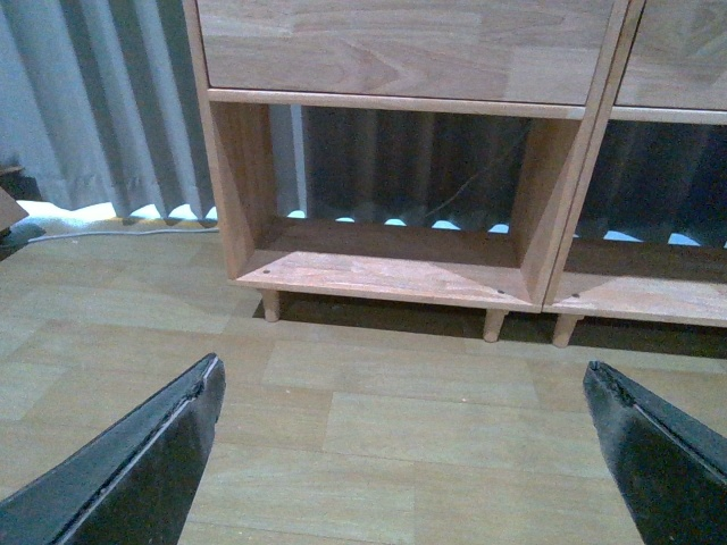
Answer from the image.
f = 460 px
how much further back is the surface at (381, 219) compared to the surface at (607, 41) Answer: 20.8 inches farther.
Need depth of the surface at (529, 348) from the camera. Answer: Roughly 36.0 inches from the viewpoint.
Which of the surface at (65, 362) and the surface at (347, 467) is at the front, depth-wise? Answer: The closer one is the surface at (347, 467).
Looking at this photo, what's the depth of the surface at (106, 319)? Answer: It's about 38.7 inches away.
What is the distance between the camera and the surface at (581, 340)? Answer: The depth is 36.6 inches.
